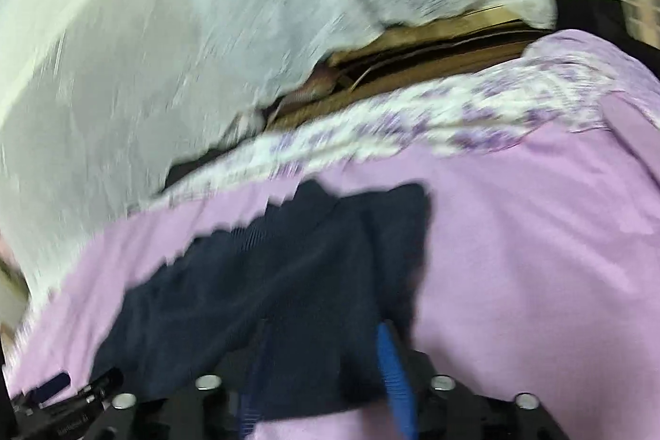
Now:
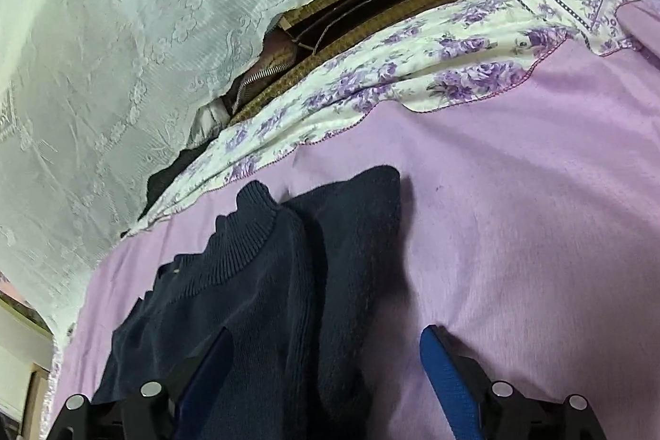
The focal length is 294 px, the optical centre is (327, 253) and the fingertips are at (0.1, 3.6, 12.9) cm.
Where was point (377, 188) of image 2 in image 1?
[410, 201]
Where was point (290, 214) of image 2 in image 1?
[344, 207]
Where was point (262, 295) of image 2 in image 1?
[311, 262]
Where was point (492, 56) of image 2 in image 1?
[498, 124]
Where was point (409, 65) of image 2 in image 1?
[438, 119]
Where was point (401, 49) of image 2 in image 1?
[434, 105]
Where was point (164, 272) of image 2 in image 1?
[200, 241]
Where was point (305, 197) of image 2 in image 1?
[352, 198]
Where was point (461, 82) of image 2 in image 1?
[472, 139]
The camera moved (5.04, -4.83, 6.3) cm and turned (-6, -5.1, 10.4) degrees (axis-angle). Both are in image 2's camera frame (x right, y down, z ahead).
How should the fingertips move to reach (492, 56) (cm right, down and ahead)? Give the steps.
Match in image 1: (498, 124)
Lens distortion: too large to triangulate
Depth by eye ~ 14.4 cm
Right of the camera ~ 11.4 cm
Down from the camera ~ -13.6 cm
From the fingertips = (right, down, depth) - fingertips = (11.4, -13.6, 14.4) - (0.1, 3.6, 12.9) = (11.3, -17.2, 1.5) cm
Is that point where the fingertips would close? no
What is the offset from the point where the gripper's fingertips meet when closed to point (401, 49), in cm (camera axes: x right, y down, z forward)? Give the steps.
Match in image 1: (434, 105)
Lens distortion: noticeable, but triangulation still works here
With the camera's turn undone = (434, 105) rotated by (6, 5.1, -10.4) degrees = (438, 36)
Disparity in x = 438 - 401 = 37 px
Pixels from centre = 438 - 327 = 111 px
Depth = (focal length * move right - pixels from centre * move ahead) / disparity = (294 * 5.04 - 111 * 6.3) / 37 = (1481.76 - 699.3) / 37 = 782.46 / 37 = 21.1 cm
Right of the camera ~ 6.6 cm
Down from the camera ~ -18.4 cm
From the fingertips = (right, down, depth) - fingertips = (6.6, -18.4, 21.1) - (0.1, 3.6, 12.9) = (6.5, -22.0, 8.2) cm
Is that point where the fingertips would close? no
